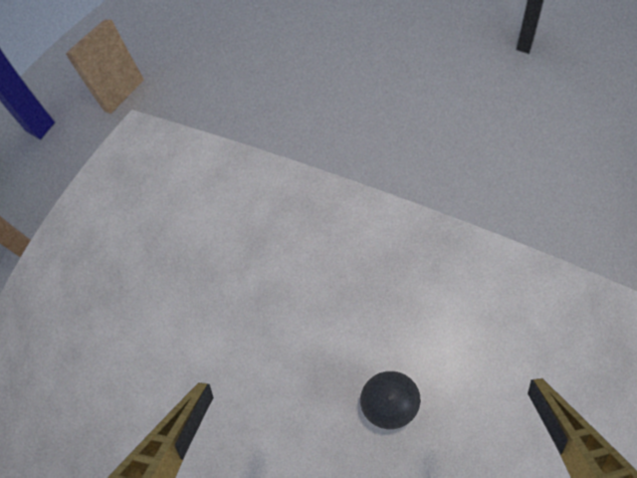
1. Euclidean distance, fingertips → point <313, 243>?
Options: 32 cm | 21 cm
21 cm
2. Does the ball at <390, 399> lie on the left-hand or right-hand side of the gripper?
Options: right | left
right
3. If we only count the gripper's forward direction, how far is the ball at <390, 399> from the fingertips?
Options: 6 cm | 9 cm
9 cm
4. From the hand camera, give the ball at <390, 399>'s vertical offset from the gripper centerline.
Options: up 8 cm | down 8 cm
down 8 cm
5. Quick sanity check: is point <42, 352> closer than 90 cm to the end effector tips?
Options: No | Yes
Yes
